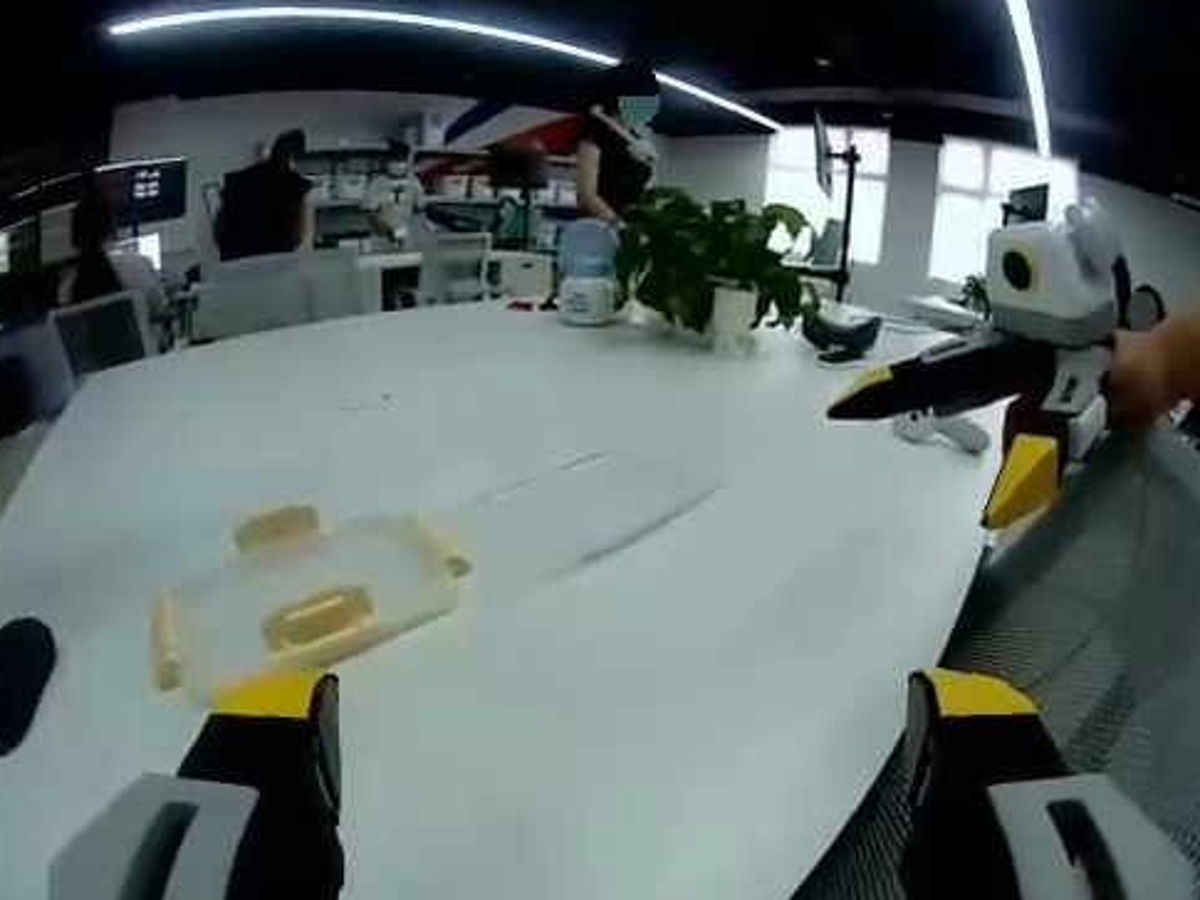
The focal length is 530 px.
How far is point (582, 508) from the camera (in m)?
0.39
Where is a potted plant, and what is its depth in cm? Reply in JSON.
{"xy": [696, 263], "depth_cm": 83.4}
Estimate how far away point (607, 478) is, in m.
0.43
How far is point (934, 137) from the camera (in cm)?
456.4
